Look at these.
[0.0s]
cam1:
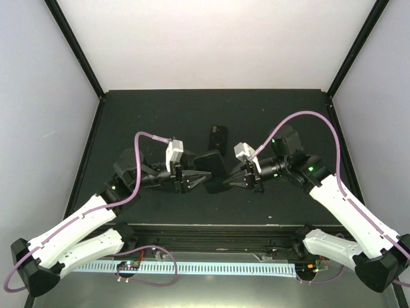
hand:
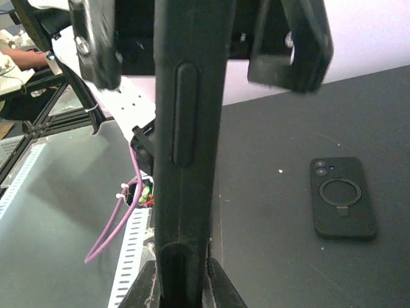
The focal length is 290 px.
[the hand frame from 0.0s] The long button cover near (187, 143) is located 5.2 cm from the end effector's fingertips.
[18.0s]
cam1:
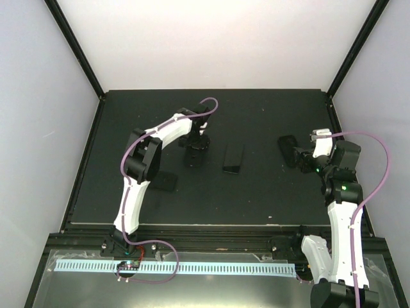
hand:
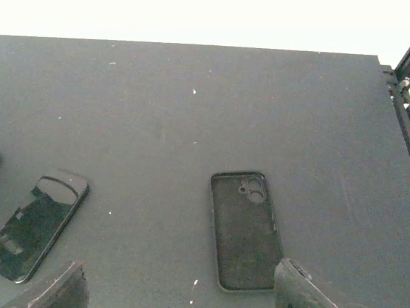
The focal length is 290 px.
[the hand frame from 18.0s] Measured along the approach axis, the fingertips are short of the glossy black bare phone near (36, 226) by 22.3 cm.
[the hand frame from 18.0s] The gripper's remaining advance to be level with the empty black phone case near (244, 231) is 20.6 cm.
